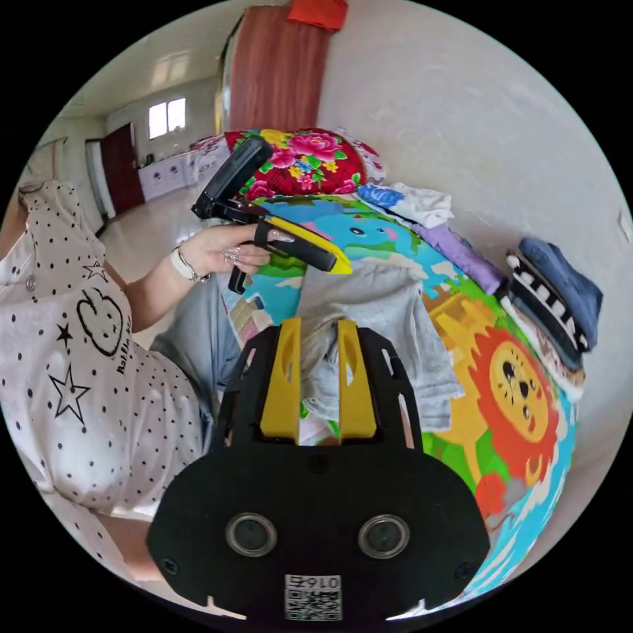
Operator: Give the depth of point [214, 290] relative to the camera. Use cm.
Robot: Maybe 55.0 cm.
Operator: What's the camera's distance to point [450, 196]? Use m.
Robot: 0.698 m.
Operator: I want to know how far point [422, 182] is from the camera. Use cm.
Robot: 84.6 cm.
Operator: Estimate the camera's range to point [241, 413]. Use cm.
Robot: 6.3 cm, roughly.
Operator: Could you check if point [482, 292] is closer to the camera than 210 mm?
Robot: Nope
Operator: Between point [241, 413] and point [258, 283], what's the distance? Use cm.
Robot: About 38.5 cm.
